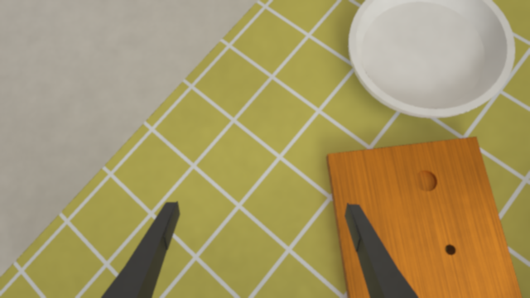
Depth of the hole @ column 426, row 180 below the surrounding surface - 0.004 m
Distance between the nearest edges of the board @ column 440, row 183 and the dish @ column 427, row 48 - 0.015 m
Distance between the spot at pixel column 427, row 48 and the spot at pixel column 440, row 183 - 0.101 m
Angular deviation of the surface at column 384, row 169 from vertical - 90°
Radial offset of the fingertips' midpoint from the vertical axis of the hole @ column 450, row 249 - 0.112 m
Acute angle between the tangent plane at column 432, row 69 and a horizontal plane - 0°
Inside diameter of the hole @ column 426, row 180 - 0.014 m
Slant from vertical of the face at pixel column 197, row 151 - 90°
